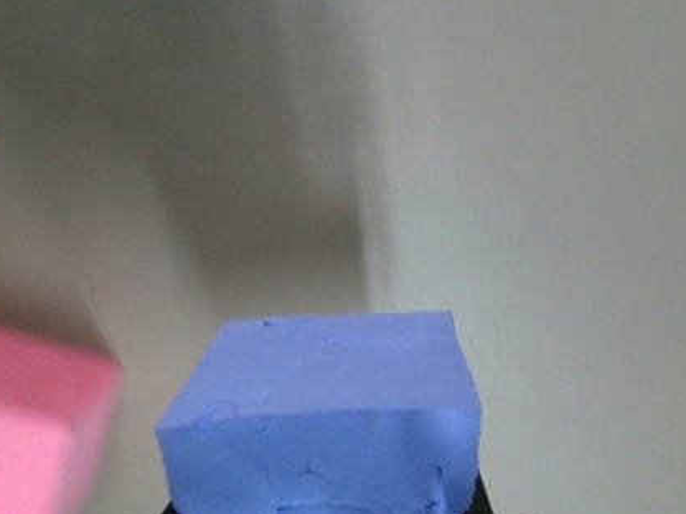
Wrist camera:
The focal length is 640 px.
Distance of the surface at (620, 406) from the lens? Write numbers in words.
twenty-nine centimetres
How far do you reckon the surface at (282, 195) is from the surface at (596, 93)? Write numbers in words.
fourteen centimetres
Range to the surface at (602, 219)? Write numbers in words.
twenty-seven centimetres
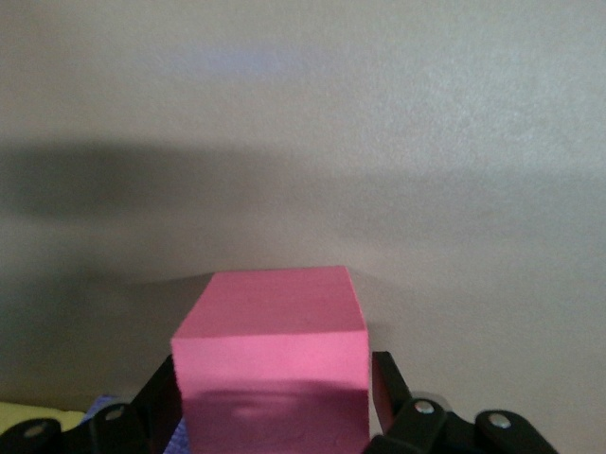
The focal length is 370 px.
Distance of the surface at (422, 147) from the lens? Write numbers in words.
fifteen centimetres
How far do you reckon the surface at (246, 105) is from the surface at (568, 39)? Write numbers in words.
thirteen centimetres
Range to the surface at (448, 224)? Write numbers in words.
sixteen centimetres
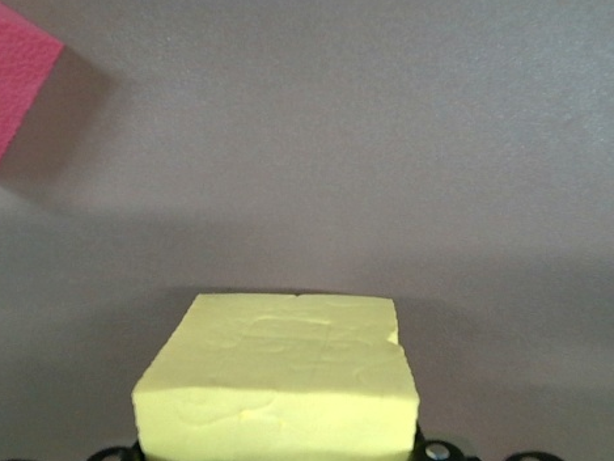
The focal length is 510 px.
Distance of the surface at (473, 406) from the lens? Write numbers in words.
twenty centimetres
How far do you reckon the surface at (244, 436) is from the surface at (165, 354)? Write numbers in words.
three centimetres
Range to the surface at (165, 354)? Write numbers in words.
twelve centimetres
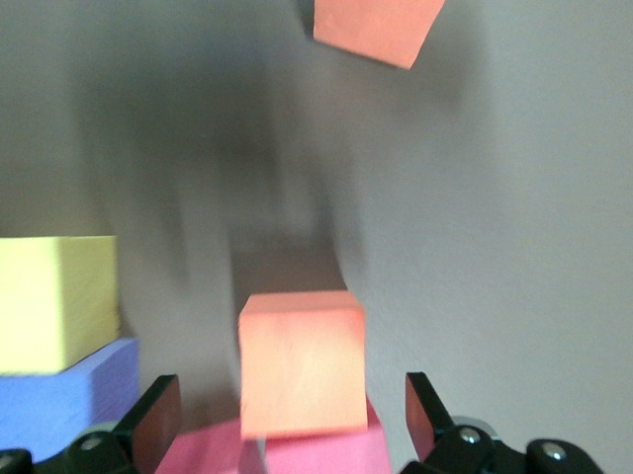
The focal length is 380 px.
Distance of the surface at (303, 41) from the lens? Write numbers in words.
twenty-four centimetres
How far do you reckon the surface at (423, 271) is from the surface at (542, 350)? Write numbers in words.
ten centimetres
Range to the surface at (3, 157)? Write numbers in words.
twenty-three centimetres
